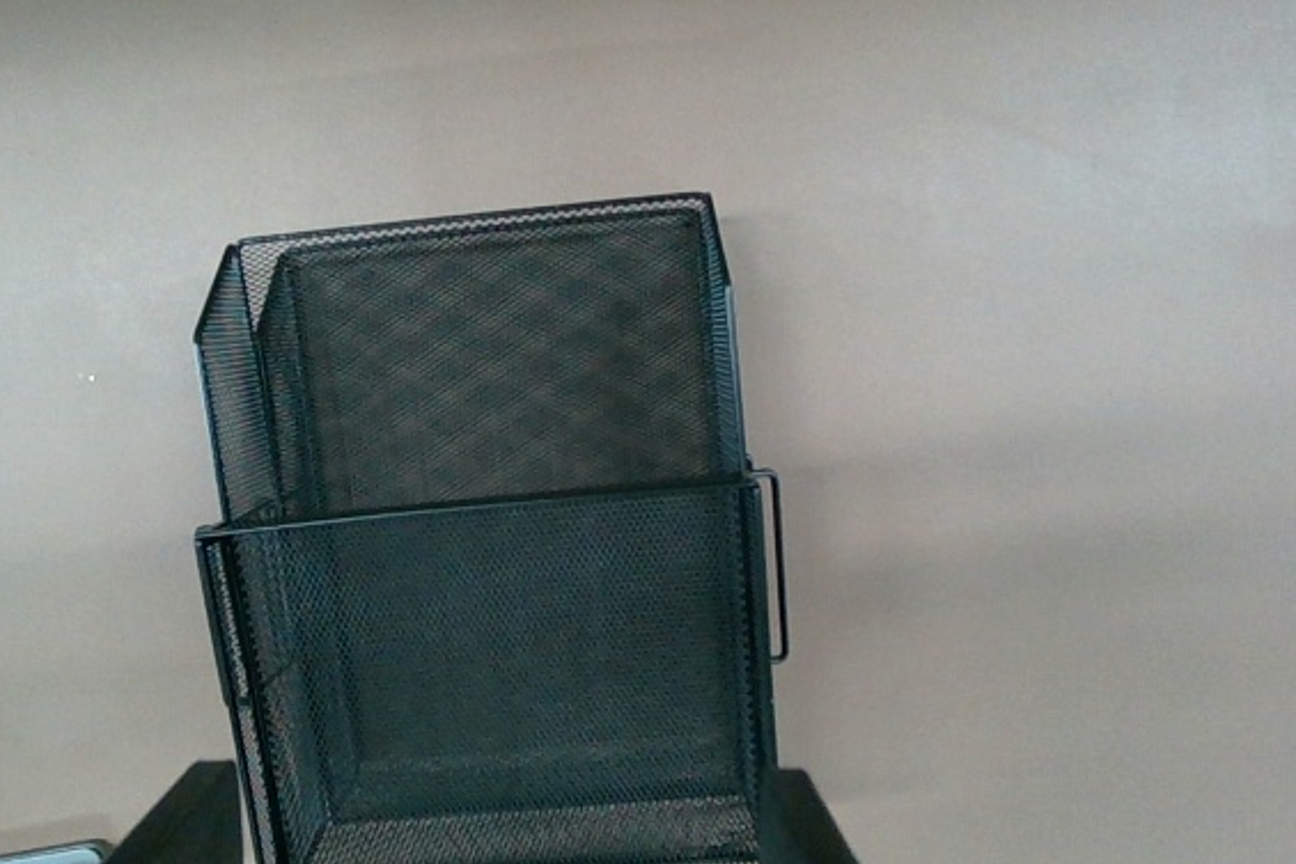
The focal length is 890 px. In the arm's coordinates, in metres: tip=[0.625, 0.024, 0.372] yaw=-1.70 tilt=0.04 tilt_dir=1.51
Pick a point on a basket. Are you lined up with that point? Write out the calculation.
Basket: pixel (482, 564)
Going straight down, the gripper lands at: (571, 491)
Gap right in the image ≈ -0.055 m
Gap up in the image ≈ -0.044 m
Image right, in the arm's axes = (cos(yaw), sin(yaw)) = (cos(-1.70), sin(-1.70)) = (-0.129, -0.992)
Image up, in the arm's axes = (-sin(yaw), cos(yaw)) = (0.992, -0.129)
Move = gap right * image right + gap up * image up = -0.055 * (-0.129, -0.992) + (-0.044) * (0.992, -0.129) = (-0.037, 0.060) m
Goal = tip + move = (0.625, 0.024) + (-0.037, 0.060) = (0.588, 0.084) m
Length of the move = sqrt((-0.037)^2 + 0.060^2) = 0.070 m
Lined up (within 0.02 m)? 0.070 >= 0.02, so no
